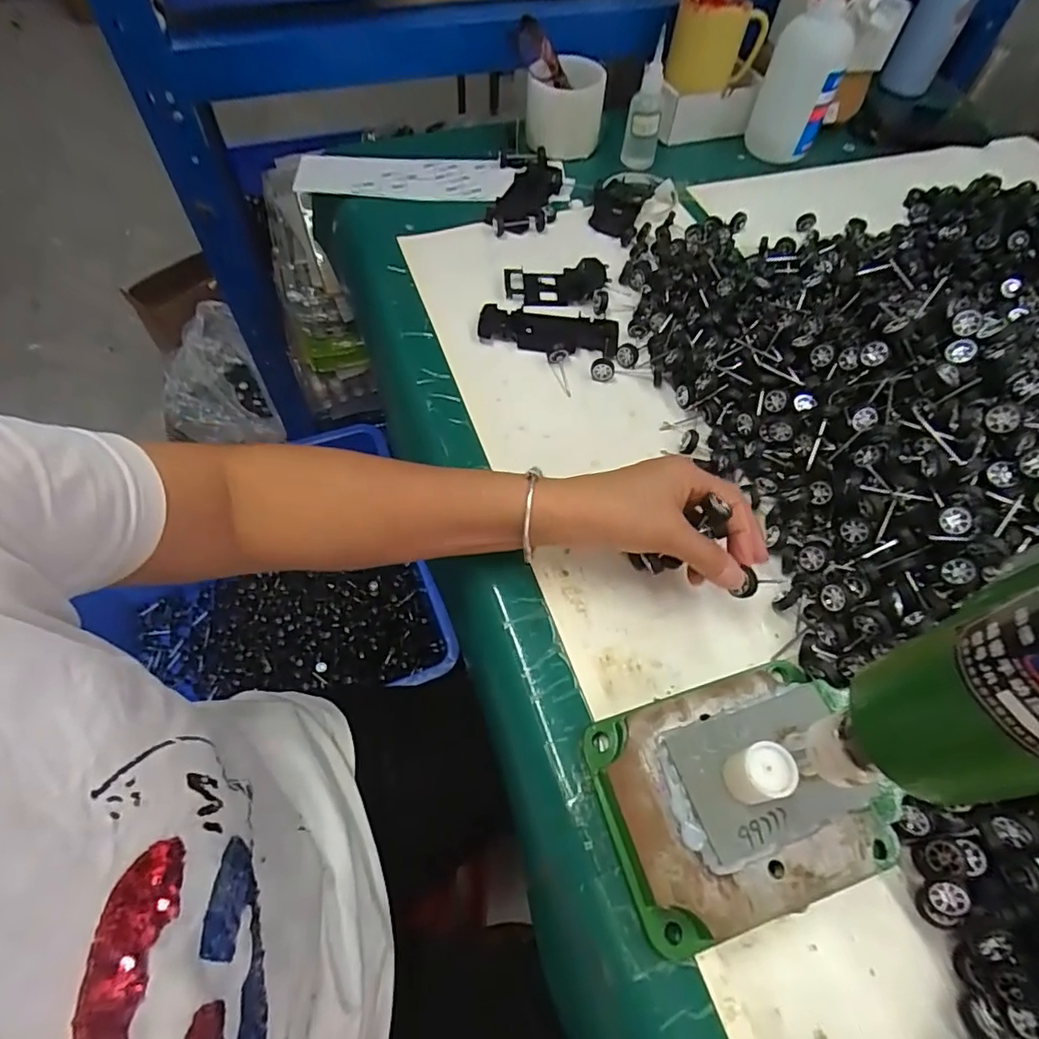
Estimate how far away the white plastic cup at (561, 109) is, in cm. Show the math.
Edges: (565, 54), (565, 161)
Actual span ~ 12.0 cm
Apparent span = 161 - 54 = 107 px
Focal length ~ 570 px
Depth = focal length * actual span / apparent span = 570 * 12.0 / 107 = 63.9 cm
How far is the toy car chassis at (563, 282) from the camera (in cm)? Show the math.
Edges: (505, 293), (607, 278)
Actual span ~ 9.9 cm
Apparent span = sqrt((607 - 505)**2 + (293 - 278)**2) = 103 px
Depth = focal length * actual span / apparent span = 570 * 9.9 / 103 = 54.8 cm
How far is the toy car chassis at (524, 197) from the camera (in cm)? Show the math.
Edges: (540, 147), (540, 231)
Actual span ~ 9.3 cm
Apparent span = 231 - 147 = 84 px
Depth = focal length * actual span / apparent span = 570 * 9.3 / 84 = 63.1 cm
